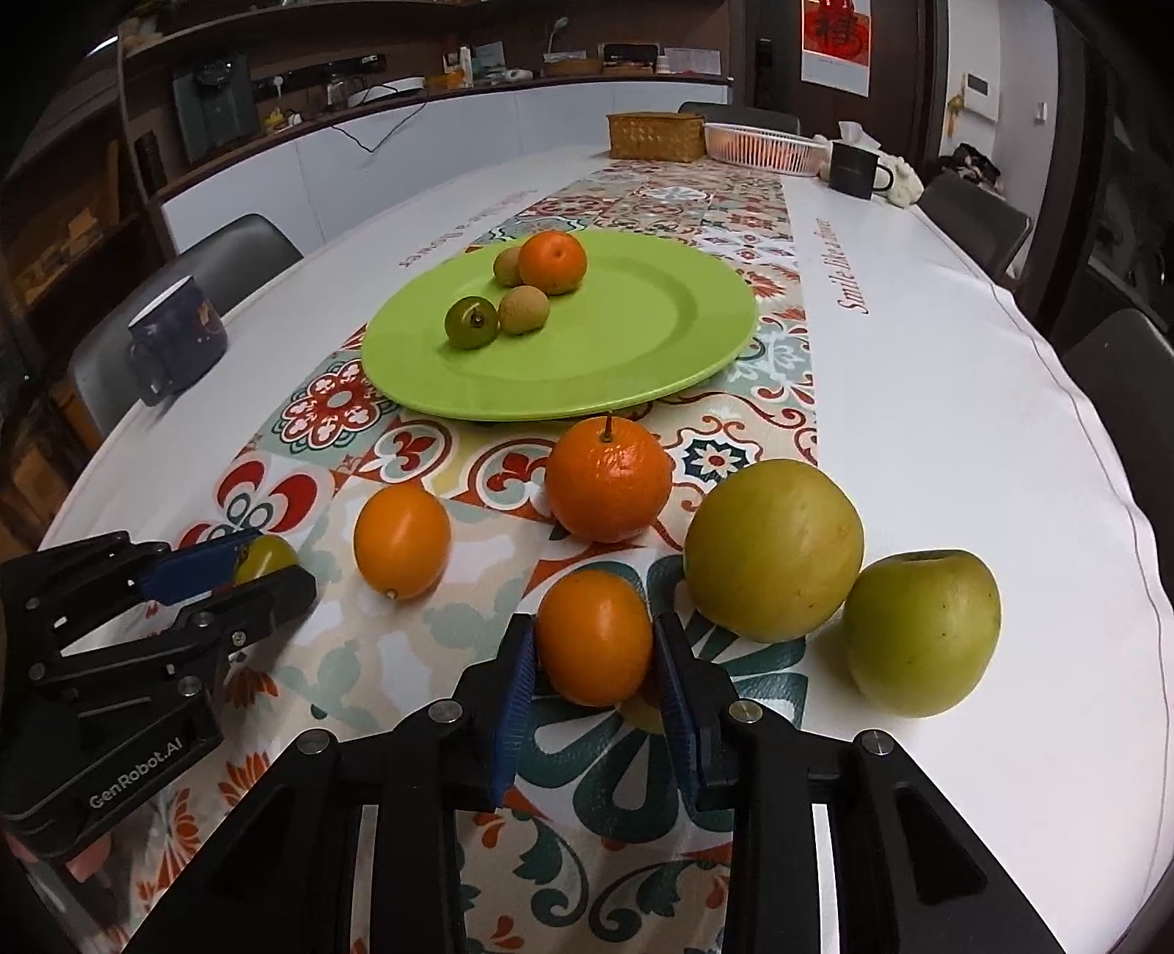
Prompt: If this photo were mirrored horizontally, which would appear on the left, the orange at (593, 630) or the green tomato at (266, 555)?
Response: The orange

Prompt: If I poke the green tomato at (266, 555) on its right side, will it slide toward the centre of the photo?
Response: No

